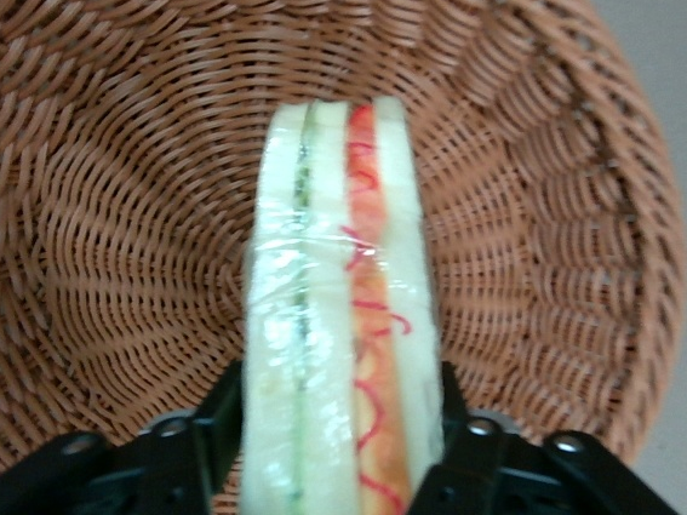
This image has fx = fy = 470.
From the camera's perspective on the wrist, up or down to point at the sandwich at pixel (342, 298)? up
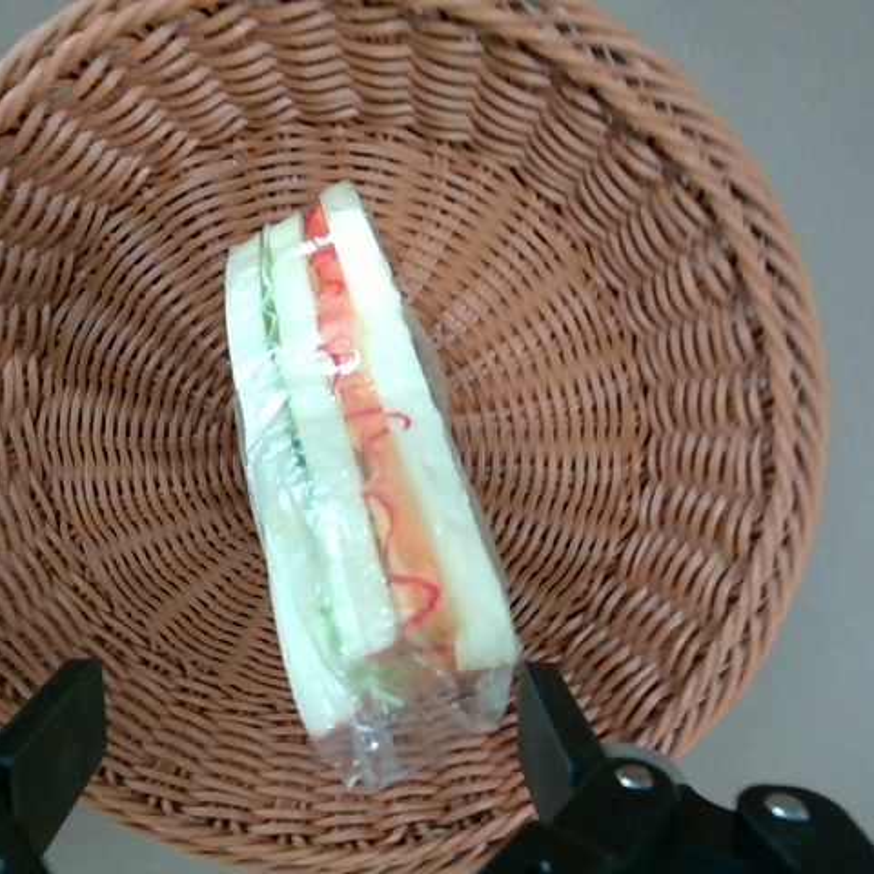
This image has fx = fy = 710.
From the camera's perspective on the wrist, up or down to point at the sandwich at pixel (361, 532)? up
